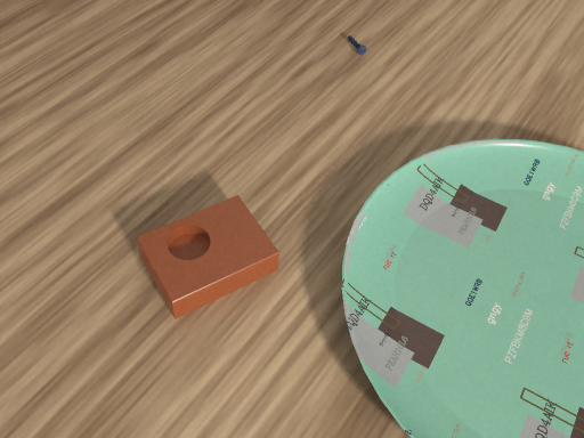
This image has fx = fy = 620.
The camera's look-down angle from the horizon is 52 degrees.
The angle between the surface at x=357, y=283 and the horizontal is 25 degrees.
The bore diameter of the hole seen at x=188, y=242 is 0.024 meters.
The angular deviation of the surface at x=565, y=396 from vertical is 90 degrees.
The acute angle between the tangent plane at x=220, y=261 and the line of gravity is 90 degrees.
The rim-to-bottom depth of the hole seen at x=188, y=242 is 0.008 meters.
